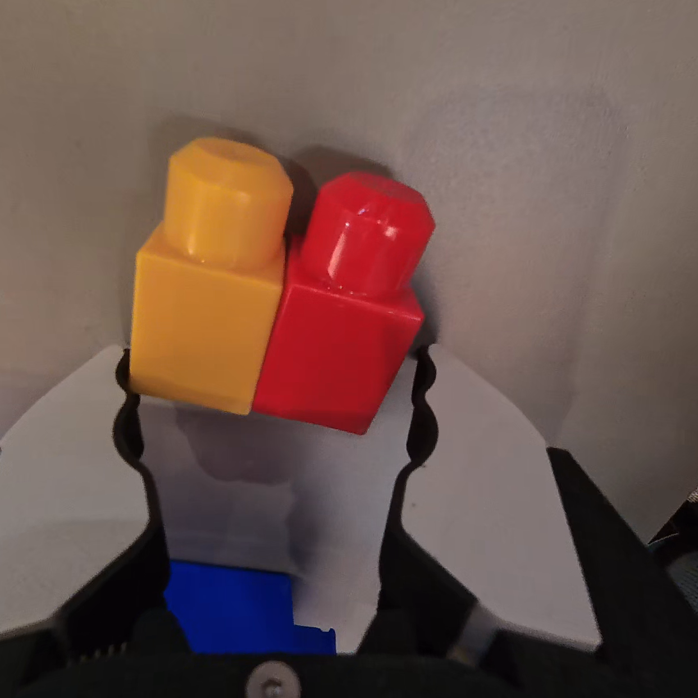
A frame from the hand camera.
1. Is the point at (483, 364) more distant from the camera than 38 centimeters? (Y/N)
N
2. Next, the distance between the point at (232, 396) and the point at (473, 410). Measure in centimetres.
5.6 centimeters
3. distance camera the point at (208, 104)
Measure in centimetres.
10.4 centimeters
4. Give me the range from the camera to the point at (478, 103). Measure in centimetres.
11.1 centimeters
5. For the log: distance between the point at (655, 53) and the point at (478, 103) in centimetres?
3.5 centimeters
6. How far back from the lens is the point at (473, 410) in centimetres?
10.1 centimeters
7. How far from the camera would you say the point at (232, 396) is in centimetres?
11.1 centimeters
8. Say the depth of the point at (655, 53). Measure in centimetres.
11.1 centimeters
